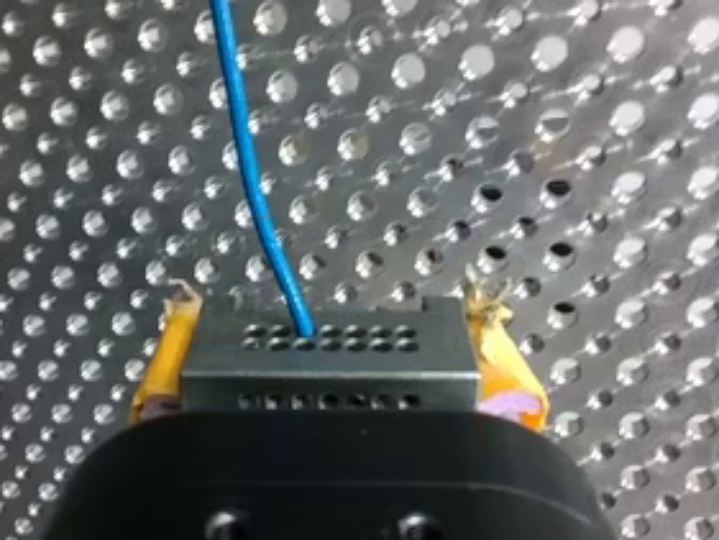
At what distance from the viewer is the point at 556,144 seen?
0.227 meters

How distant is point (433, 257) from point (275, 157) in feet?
0.200

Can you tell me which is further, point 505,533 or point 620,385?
point 620,385

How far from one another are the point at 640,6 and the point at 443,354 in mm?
145

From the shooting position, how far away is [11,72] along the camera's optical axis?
0.264 m

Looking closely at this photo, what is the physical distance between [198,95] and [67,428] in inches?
6.09

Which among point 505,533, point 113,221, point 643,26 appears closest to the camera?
point 505,533

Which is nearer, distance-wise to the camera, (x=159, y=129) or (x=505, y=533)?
(x=505, y=533)

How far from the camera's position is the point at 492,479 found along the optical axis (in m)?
0.079

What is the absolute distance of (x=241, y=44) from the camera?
241mm

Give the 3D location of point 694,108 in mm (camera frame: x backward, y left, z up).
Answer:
(-216, -91, 44)

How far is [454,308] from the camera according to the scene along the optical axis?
12.3cm

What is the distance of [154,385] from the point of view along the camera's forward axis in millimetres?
109

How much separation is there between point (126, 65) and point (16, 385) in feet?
0.477

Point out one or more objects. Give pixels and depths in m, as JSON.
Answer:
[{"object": "perforated table", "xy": [617, 162], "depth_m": 0.225}, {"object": "black connector", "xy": [326, 354], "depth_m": 0.109}]

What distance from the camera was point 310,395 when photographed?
106 millimetres

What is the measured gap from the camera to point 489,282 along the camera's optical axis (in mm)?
247

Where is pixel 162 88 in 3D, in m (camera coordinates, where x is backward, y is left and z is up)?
(-0.251, 0.064, 0.059)
